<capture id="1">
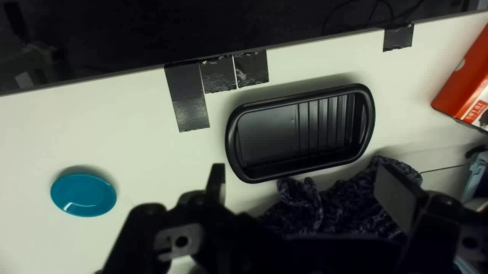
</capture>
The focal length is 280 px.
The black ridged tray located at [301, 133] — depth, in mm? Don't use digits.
Four hundred ninety-one millimetres.
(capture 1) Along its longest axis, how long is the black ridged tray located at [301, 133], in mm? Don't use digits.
Two hundred fifty-nine millimetres.
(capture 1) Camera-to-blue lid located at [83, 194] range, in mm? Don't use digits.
Four hundred seventy-one millimetres.
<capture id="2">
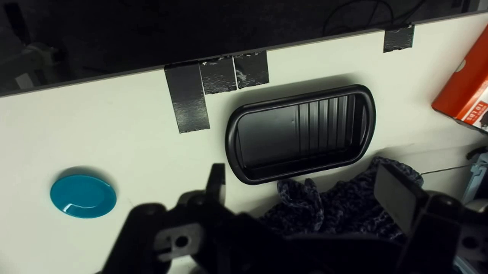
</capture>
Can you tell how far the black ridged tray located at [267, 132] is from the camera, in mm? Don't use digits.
Four hundred seventy-six millimetres.
